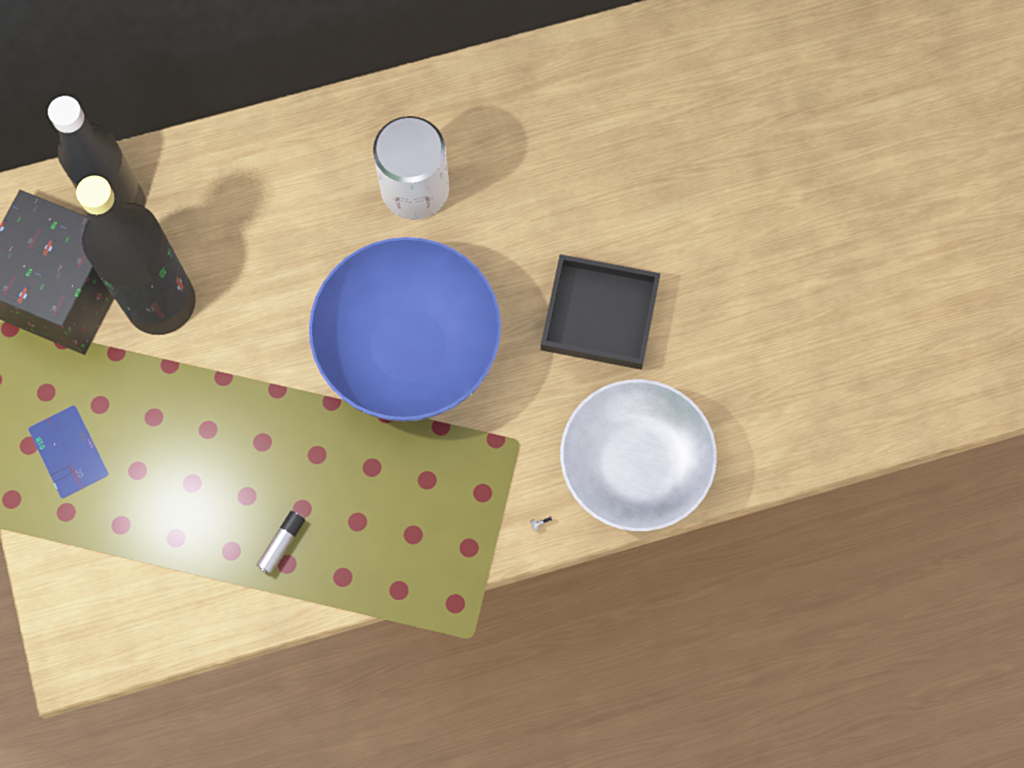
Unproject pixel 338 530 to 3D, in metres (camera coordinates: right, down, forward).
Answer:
(-0.177, 0.150, 1.792)

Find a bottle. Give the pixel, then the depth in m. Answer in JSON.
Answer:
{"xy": [135, 260], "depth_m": 1.666}

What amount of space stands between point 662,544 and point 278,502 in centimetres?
92.6

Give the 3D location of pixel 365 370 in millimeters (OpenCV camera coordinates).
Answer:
(-153, -14, 1834)

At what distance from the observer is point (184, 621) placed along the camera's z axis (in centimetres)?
176.8

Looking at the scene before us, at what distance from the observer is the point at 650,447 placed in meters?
1.812

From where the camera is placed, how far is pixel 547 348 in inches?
72.23

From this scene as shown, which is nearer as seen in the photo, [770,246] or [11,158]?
[770,246]

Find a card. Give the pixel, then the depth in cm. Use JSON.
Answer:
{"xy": [68, 451], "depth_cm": 181.6}

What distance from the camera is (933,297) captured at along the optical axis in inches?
73.22

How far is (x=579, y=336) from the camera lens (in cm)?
184.7

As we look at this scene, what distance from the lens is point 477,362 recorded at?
1.817 metres

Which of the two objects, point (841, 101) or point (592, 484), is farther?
point (841, 101)

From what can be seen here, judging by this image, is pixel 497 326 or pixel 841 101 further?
pixel 841 101

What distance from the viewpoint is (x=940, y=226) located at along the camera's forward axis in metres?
1.882

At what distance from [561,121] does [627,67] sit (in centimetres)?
9.8

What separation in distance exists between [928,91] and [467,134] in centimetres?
50.8

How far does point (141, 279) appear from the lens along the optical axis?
5.571 feet

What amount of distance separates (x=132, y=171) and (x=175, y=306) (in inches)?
6.23
